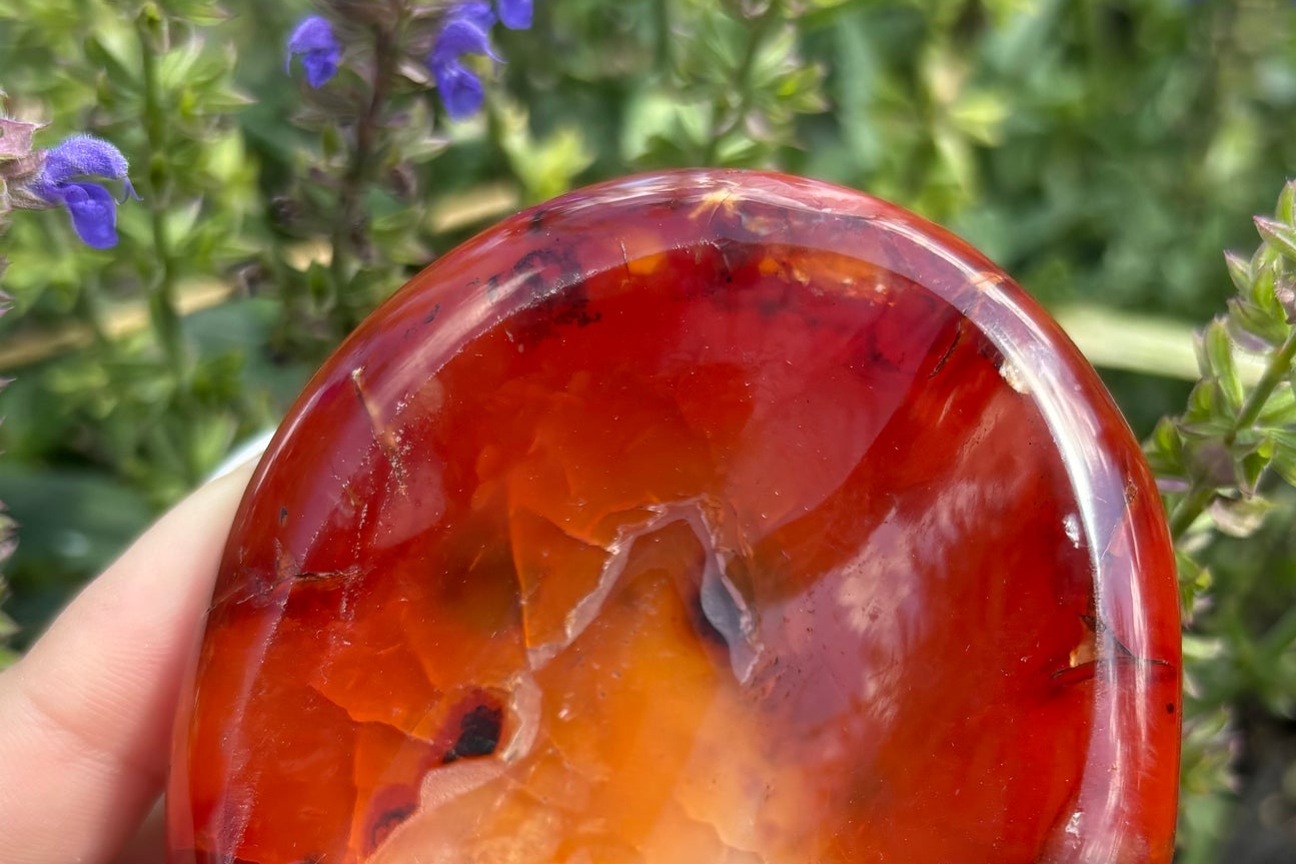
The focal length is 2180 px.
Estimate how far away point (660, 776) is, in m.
0.228
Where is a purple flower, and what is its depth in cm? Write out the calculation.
Location: (81, 187)
Endpoints: (66, 138), (110, 247)
Apparent size = sqrt((110 - 66)^2 + (247 - 138)^2) = 118 px
Real size: about 1.2 cm
Depth = focal length * real size / apparent size = 2180 * 1.2 / 118 = 22.2 cm
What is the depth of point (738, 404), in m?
0.222
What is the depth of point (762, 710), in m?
0.225
